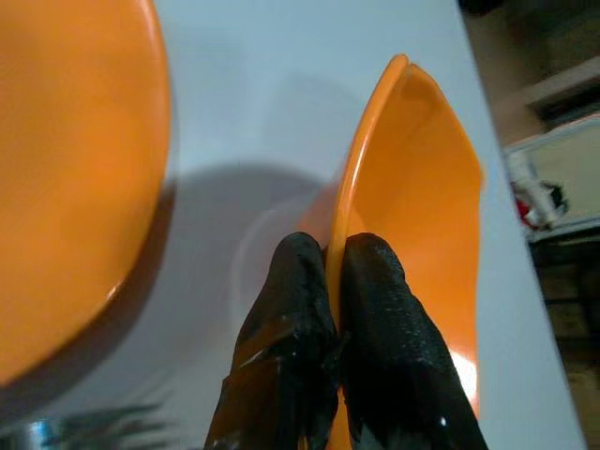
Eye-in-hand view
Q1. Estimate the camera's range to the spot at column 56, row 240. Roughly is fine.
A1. about 5 inches

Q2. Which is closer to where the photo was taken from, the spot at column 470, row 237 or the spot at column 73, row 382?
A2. the spot at column 73, row 382

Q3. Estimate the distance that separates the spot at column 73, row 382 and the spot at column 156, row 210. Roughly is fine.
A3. about 3 inches

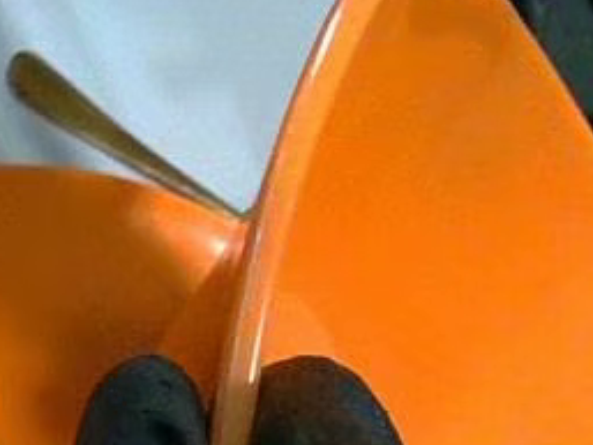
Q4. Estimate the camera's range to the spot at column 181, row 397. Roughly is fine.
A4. about 3 inches

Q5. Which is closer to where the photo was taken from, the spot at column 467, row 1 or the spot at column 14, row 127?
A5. the spot at column 467, row 1

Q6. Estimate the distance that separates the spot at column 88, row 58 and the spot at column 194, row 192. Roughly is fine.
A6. about 2 inches

